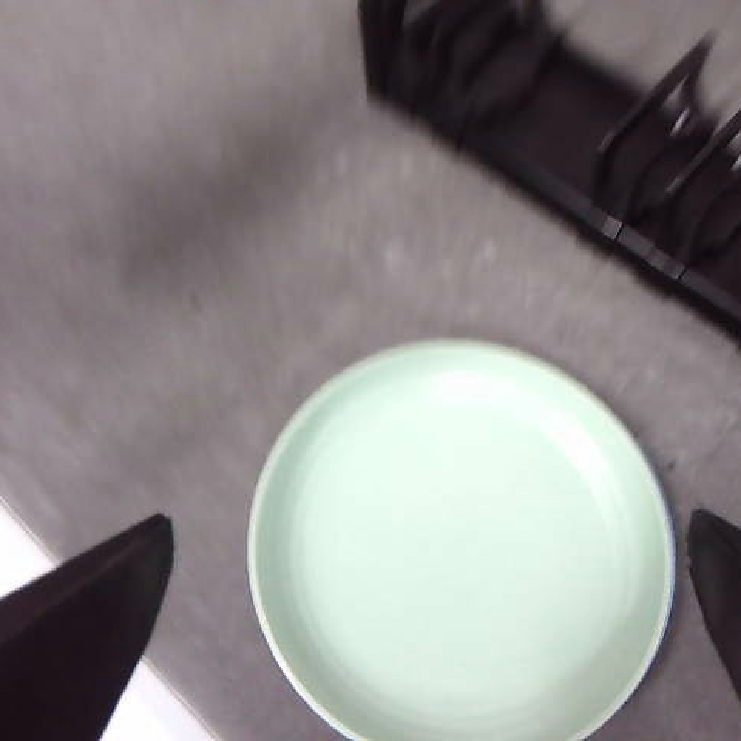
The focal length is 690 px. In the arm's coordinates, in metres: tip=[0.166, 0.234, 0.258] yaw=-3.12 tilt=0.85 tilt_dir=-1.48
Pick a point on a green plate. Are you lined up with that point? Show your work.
Green plate: pixel (463, 539)
Spot straight below the gripper: (464, 658)
Offset right in the picture: about 0.000 m
Offset up in the picture: about 0.057 m
Picture right, in the arm's axes = (cos(yaw), sin(yaw)) = (cos(-3.12), sin(-3.12)) = (-1.000, -0.022)
Picture up, in the arm's axes = (-sin(yaw), cos(yaw)) = (0.022, -1.000)
Move = offset right * picture right + offset up * picture up = 0.000 * (-1.000, -0.022) + 0.057 * (0.022, -1.000) = (0.001, -0.057) m
Goal = tip + move = (0.166, 0.234) + (0.001, -0.057) = (0.167, 0.177) m
Length of the move = sqrt(0.001^2 + (-0.057)^2) = 0.057 m
Lined up (within 0.02 m)? 0.057 >= 0.02, so no
